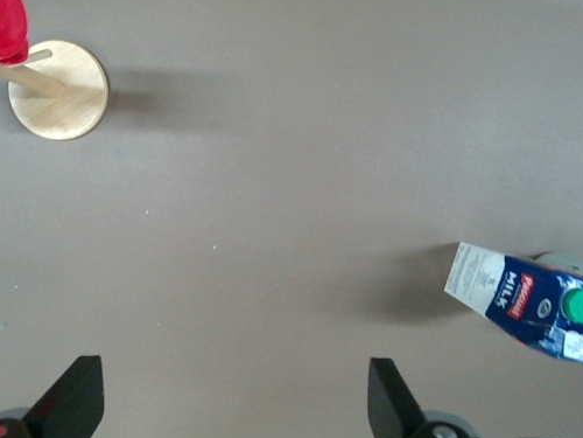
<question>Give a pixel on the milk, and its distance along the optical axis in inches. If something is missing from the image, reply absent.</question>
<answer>column 529, row 300, 17.8in</answer>
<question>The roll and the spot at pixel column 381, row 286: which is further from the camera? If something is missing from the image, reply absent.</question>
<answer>absent</answer>
